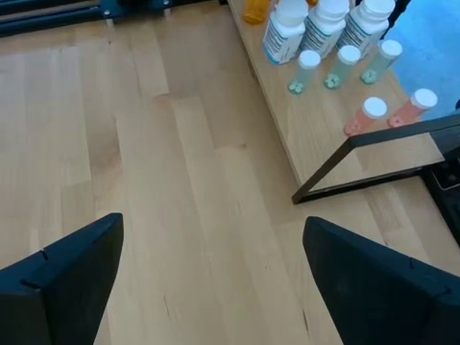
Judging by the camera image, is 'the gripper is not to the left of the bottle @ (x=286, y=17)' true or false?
false
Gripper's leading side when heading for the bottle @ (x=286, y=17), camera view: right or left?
right
